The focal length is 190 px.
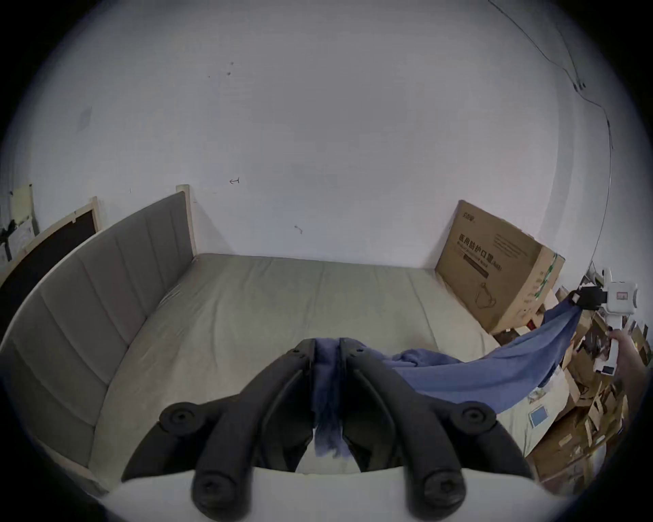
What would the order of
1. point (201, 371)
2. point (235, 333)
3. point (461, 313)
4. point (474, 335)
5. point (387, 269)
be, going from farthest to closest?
point (387, 269) > point (461, 313) > point (474, 335) > point (235, 333) > point (201, 371)

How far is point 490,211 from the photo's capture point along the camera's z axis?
101.4 cm

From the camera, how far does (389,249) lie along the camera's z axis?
1085 mm

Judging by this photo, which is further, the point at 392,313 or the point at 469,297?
the point at 469,297

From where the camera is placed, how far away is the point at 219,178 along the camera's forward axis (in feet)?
2.558

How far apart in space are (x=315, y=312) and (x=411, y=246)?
72.5cm

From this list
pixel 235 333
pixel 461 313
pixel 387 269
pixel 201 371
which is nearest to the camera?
pixel 201 371

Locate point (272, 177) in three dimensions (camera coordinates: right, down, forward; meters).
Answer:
(-0.251, -0.391, 0.821)

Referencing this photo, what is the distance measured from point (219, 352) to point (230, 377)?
91 millimetres

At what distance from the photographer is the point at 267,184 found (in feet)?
2.728

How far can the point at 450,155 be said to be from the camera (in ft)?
2.680

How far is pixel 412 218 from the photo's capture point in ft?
3.273

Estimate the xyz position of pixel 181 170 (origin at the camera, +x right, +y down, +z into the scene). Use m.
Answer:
(-0.725, -0.460, 0.717)

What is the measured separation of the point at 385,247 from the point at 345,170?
48.7cm

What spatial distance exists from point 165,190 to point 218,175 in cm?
34.7

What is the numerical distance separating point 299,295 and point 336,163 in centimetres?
61.2

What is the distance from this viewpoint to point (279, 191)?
2.818ft

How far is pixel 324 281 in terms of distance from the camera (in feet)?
2.906

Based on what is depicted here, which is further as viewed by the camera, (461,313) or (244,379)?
(461,313)

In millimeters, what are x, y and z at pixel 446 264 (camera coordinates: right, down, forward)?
(768, 17, 1096)

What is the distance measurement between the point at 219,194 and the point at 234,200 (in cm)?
8.7

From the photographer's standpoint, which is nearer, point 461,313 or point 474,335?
point 474,335

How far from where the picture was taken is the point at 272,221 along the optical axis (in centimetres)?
92.7
